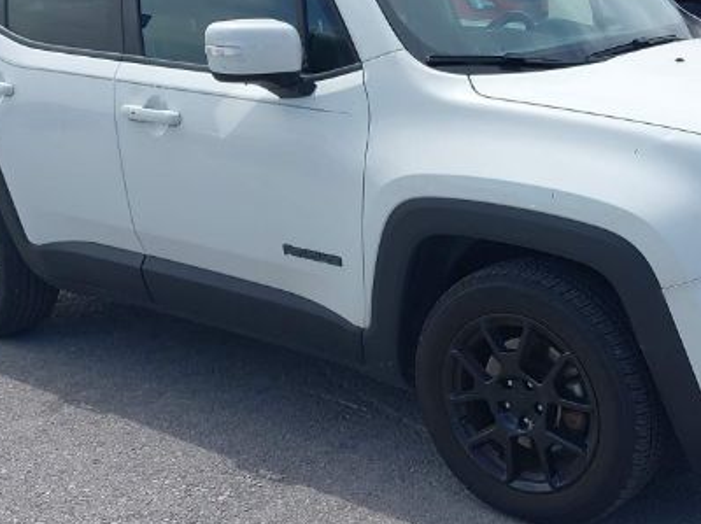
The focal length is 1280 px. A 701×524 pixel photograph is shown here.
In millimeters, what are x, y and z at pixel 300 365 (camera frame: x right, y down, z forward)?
(-201, 423, 5259)

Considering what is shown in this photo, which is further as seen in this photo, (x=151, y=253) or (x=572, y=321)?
(x=151, y=253)

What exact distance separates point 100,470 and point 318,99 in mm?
1483

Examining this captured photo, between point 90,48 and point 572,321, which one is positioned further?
point 90,48

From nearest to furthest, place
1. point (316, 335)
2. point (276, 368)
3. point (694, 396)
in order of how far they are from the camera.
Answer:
1. point (694, 396)
2. point (316, 335)
3. point (276, 368)

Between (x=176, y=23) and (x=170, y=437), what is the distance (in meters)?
1.47

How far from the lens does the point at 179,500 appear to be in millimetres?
4158

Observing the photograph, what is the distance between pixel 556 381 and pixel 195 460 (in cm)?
146

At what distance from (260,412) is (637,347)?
1823 millimetres

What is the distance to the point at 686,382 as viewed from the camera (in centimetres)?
327

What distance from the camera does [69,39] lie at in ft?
16.2

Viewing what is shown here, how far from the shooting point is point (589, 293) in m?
3.45

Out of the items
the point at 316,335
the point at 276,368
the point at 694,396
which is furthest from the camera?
the point at 276,368

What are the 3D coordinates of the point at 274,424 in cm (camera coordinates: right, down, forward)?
(-27, 59, 469)

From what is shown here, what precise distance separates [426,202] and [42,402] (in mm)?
2111

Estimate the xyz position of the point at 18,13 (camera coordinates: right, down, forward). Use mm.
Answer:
(-1309, -987, 5184)

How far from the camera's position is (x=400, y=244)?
3.78m

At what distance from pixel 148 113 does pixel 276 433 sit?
1217 millimetres

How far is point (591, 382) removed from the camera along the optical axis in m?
3.43

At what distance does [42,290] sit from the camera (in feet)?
18.4

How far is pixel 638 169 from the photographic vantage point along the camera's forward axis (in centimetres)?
328

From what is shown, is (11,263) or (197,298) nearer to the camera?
(197,298)

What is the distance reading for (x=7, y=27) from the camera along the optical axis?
5.22m
